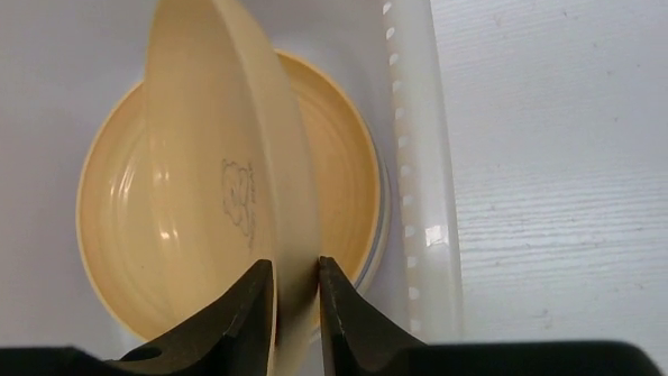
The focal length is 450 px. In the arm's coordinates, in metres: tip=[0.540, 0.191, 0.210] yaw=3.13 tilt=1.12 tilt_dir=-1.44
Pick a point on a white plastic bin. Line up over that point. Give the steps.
White plastic bin: pixel (51, 14)
Going straight down, the gripper lands at: (295, 268)
Gap right in the image ~ -0.181 m
Gap up in the image ~ 0.173 m
Image right, in the arm's axes = (cos(yaw), sin(yaw)) = (cos(3.13), sin(3.13)) = (-1.000, 0.012)
Image up, in the arm's axes = (-sin(yaw), cos(yaw)) = (-0.012, -1.000)
Move = gap right * image right + gap up * image up = -0.181 * (-1.000, 0.012) + 0.173 * (-0.012, -1.000) = (0.179, -0.175) m
Target = tip + move = (0.540, 0.191) + (0.179, -0.175) = (0.719, 0.016) m
Distance to move = sqrt(0.179**2 + (-0.175)**2) = 0.250 m
Lined up to begin with (within 0.02 m)? 0.250 >= 0.02, so no
